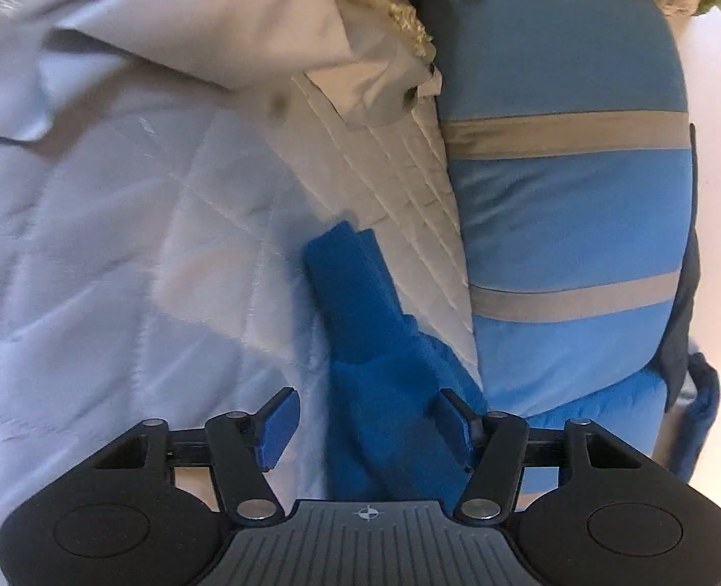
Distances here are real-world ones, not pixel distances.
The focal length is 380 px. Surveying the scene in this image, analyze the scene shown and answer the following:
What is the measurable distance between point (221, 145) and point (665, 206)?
0.45 meters

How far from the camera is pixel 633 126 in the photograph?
0.29 meters

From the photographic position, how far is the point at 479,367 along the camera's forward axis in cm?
47.6

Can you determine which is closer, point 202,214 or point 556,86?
point 202,214

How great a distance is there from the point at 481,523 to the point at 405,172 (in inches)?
11.16

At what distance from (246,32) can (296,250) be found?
99 millimetres

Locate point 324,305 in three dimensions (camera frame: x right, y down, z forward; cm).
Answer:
(-1.7, 0.6, 18.0)

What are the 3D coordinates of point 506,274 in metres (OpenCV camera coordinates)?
(0.165, -0.022, 0.407)

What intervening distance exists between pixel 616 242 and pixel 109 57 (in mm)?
456

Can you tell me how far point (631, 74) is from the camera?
265 millimetres

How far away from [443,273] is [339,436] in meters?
0.23

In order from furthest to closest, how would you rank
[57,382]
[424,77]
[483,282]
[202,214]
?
[483,282] → [424,77] → [202,214] → [57,382]

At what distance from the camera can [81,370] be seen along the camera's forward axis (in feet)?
0.26

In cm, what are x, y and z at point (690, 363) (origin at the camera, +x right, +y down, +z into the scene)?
(74.9, 14.8, 60.8)

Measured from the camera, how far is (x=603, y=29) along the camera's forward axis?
0.25 metres

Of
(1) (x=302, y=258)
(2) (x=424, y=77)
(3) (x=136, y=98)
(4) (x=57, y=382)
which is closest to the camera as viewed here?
(4) (x=57, y=382)

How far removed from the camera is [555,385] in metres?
0.46

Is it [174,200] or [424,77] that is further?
[424,77]

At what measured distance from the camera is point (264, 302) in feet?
0.50

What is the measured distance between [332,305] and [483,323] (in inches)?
12.64

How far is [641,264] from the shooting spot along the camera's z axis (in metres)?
0.36

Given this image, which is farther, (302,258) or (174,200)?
(302,258)

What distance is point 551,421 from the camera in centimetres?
49.8
